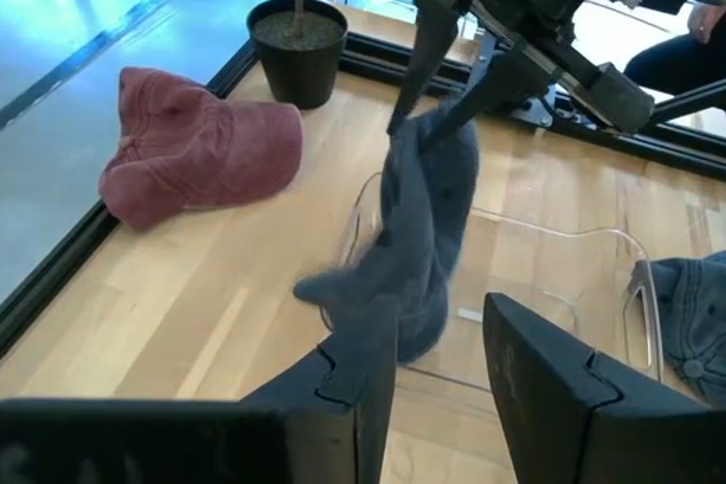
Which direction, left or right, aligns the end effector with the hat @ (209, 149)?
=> Left.
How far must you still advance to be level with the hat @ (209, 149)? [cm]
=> 37.2 cm.
